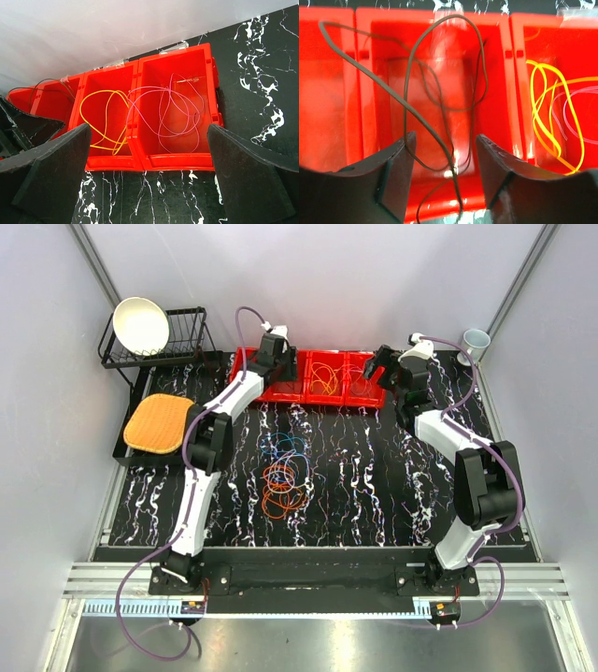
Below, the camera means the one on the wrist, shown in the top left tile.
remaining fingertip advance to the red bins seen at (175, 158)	0.043 m
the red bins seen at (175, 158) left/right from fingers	Right: 0.036 m
